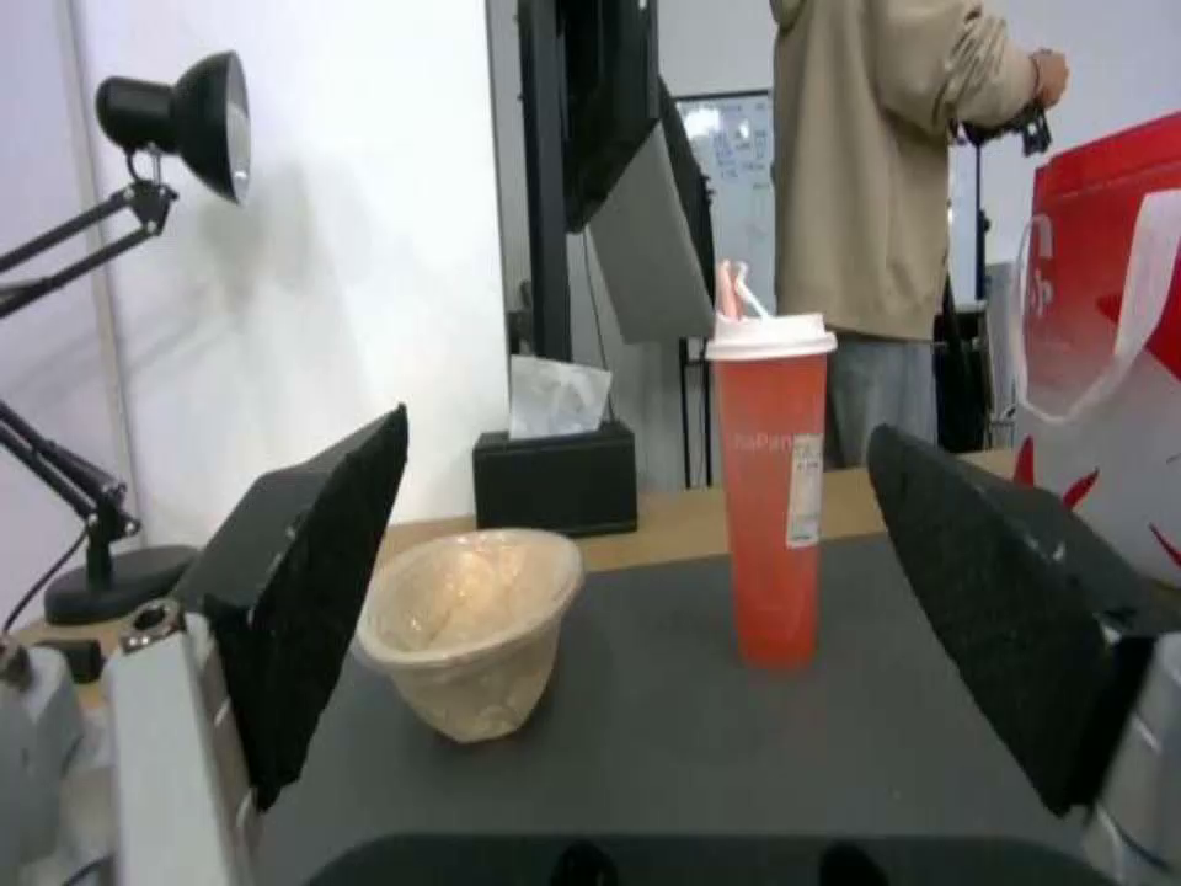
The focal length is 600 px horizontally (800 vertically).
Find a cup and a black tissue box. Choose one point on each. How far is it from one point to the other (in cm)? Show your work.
Cup: pixel (769, 358), depth ≈ 38.9 cm
Black tissue box: pixel (560, 484), depth ≈ 71.5 cm
Difference across the image ≈ 17.1 cm
Depth difference = 71.5 − 38.9 = 32.6 cm
Straight-line distance = √(difference across the image² + depth difference²) = √(17.1² + 32.6²) = 36.8 cm
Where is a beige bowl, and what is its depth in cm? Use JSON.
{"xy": [461, 617], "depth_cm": 47.0}
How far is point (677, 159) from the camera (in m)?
1.791
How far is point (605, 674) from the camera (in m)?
0.447
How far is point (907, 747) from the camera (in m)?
0.346
